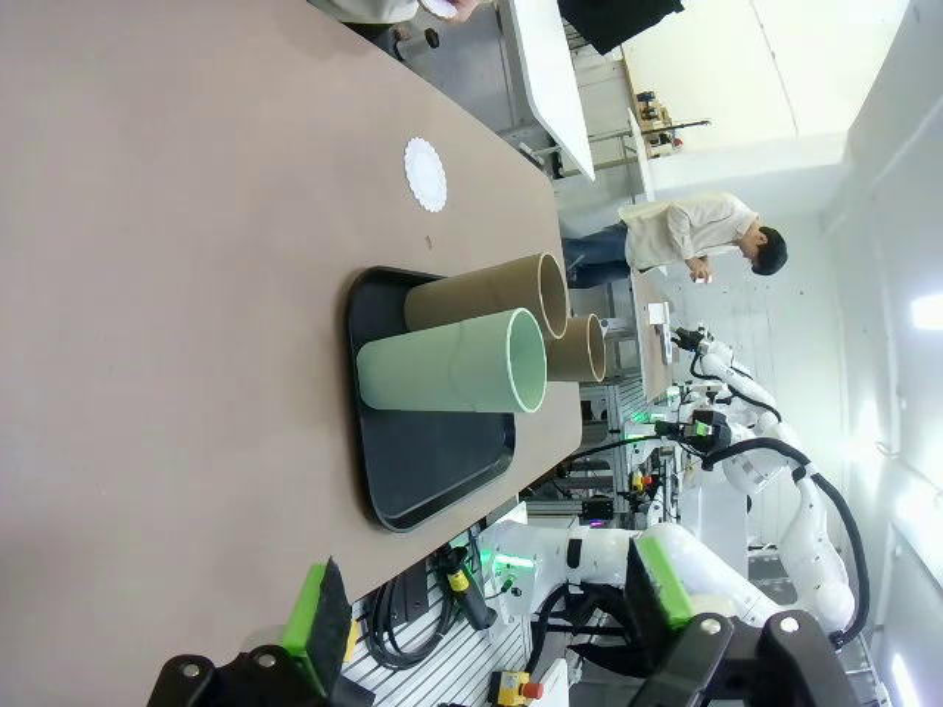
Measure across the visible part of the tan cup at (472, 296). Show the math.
Actual size ≈ 16.6 cm
Endpoints: (407, 296), (565, 296)
Size in pixels = 565 - 407 = 158 px
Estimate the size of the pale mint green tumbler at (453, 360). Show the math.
Actual size ≈ 17.0 cm
Endpoints: (357, 360), (545, 360)
Size in pixels = 545 - 357 = 188 px
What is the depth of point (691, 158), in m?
3.60
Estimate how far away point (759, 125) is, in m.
4.04
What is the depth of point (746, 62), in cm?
402.1
